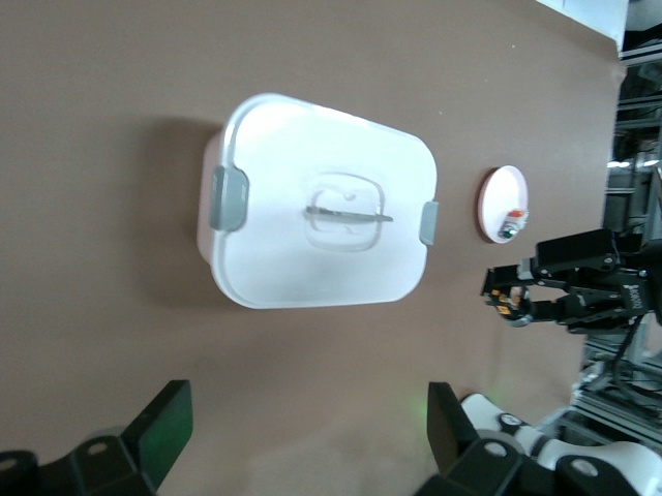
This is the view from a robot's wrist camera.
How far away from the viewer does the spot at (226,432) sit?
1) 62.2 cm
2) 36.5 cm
1
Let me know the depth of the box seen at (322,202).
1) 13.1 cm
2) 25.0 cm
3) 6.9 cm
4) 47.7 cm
4
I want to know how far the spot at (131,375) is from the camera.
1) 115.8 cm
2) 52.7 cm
2
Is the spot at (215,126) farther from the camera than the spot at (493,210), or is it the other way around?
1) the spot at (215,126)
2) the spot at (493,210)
2
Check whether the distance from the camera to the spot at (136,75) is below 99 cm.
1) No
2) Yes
2
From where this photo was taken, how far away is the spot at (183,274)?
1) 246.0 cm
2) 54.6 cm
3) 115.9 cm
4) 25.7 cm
2
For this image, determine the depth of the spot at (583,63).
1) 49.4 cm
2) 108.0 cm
2
